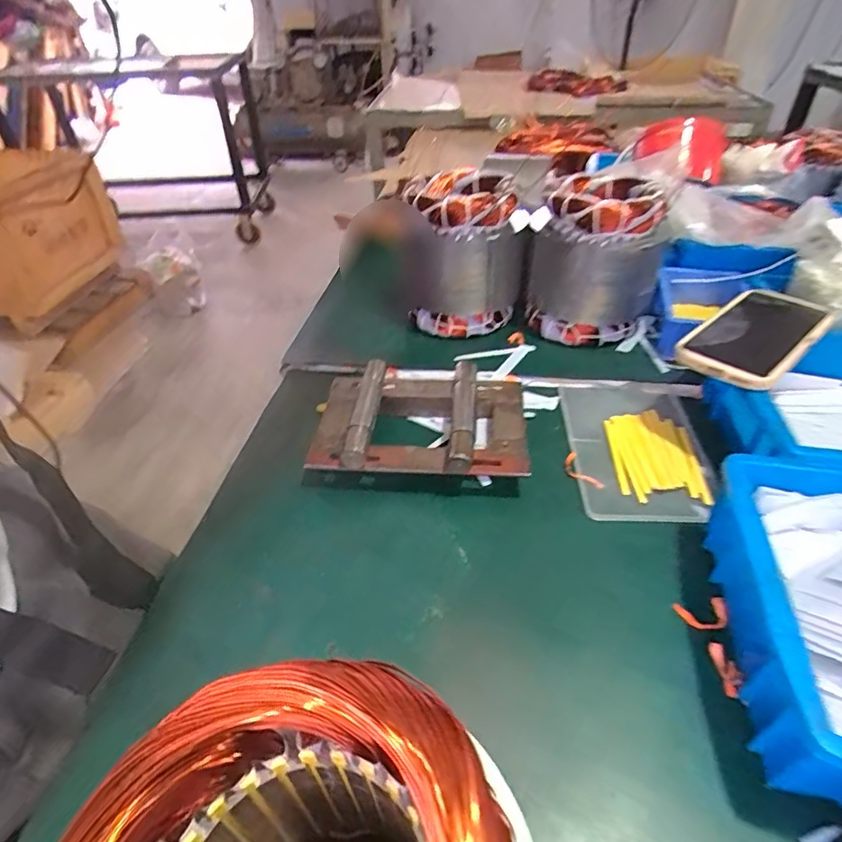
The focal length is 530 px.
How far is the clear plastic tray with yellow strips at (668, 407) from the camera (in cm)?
50.9
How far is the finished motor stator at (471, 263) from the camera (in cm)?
65.3
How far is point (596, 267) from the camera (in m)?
0.557
